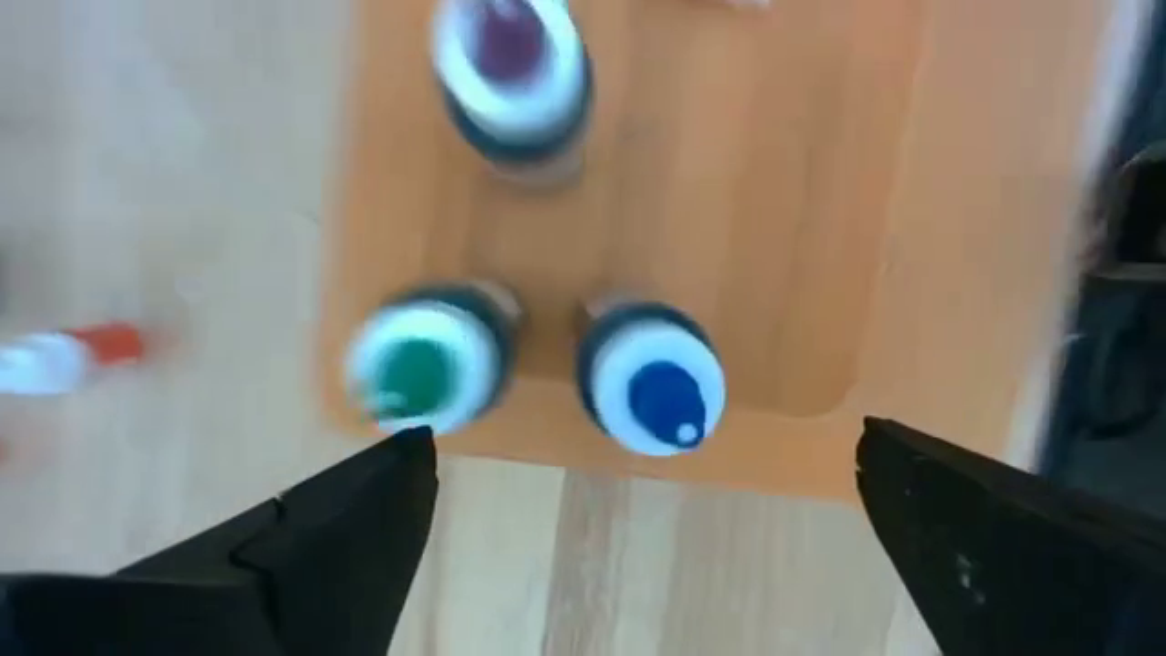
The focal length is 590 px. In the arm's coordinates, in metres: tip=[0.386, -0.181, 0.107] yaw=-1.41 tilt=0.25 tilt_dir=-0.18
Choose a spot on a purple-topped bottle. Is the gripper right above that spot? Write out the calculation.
Purple-topped bottle: pixel (514, 66)
Going straight down, the gripper lands at: (630, 416)
Gap right in the image ≈ -0.023 m
Gap up in the image ≈ 0.072 m
Image right, in the arm's axes = (cos(yaw), sin(yaw)) = (cos(-1.41), sin(-1.41)) = (0.160, -0.987)
Image up, in the arm's axes = (-sin(yaw), cos(yaw)) = (0.987, 0.160)
Move = gap right × image right + gap up × image up = -0.023 × (0.160, -0.987) + 0.072 × (0.987, 0.160) = (0.067, 0.034) m
Goal = tip + move = (0.386, -0.181) + (0.067, 0.034) = (0.453, -0.147) m
Length of the move = √(0.067² + 0.034²) = 0.075 m
Lined up (within 0.02 m)? 0.075 ≥ 0.02, so no
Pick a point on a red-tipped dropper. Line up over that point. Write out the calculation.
Red-tipped dropper: pixel (66, 356)
Going straight down, the gripper lands at: (630, 416)
Gap right in the image ≈ -0.165 m
Gap up in the image ≈ 0.006 m
Image right, in the arm's axes = (cos(yaw), sin(yaw)) = (cos(-1.41), sin(-1.41)) = (0.160, -0.987)
Image up, in the arm's axes = (-sin(yaw), cos(yaw)) = (0.987, 0.160)
Move = gap right × image right + gap up × image up = -0.165 × (0.160, -0.987) + 0.006 × (0.987, 0.160) = (-0.020, 0.164) m
Goal = tip + move = (0.386, -0.181) + (-0.020, 0.164) = (0.366, -0.017) m
Length of the move = √((-0.020)² + 0.164²) = 0.165 m
Lined up already (within 0.02 m)? 0.165 ≥ 0.02, so no
